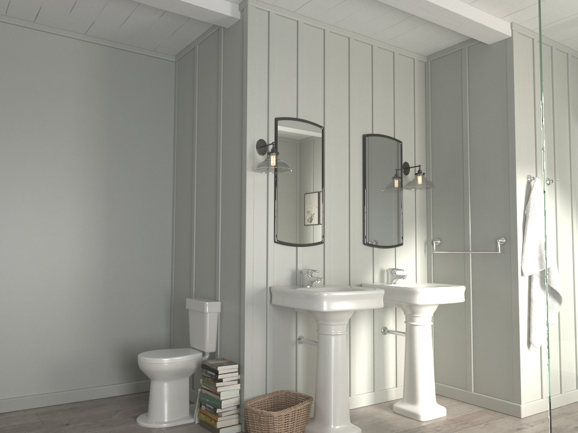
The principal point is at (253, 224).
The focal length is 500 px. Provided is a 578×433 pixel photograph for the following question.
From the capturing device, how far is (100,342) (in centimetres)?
381

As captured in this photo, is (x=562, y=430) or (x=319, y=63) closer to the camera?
(x=562, y=430)

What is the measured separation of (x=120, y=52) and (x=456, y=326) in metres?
3.42

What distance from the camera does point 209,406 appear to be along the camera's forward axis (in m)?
3.12

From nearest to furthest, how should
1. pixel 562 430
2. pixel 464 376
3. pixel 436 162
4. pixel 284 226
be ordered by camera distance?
pixel 562 430 < pixel 284 226 < pixel 464 376 < pixel 436 162

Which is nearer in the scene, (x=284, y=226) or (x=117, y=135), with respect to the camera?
(x=284, y=226)

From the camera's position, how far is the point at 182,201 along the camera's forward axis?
159 inches

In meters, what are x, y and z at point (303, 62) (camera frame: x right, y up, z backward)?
(0.35, 1.14, -3.50)

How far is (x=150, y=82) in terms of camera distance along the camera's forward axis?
4118 mm

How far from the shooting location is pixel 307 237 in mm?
3420

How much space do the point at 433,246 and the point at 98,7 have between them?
10.2ft

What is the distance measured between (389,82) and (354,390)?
2.39 meters

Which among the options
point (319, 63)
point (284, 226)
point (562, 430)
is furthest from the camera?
point (319, 63)

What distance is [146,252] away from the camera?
4038mm

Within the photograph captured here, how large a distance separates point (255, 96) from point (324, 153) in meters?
0.66

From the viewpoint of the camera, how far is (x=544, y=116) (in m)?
1.55

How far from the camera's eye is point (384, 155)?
3869mm

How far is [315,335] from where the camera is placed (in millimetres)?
3446

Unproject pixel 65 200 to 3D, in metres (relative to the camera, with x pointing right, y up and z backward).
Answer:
(-1.41, 0.18, -3.71)

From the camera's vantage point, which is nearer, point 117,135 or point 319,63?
point 319,63

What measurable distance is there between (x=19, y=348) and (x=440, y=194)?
339 centimetres

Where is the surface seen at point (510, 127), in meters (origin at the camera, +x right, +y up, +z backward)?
(1.83, 0.69, -3.56)

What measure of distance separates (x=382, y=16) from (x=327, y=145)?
38.3 inches
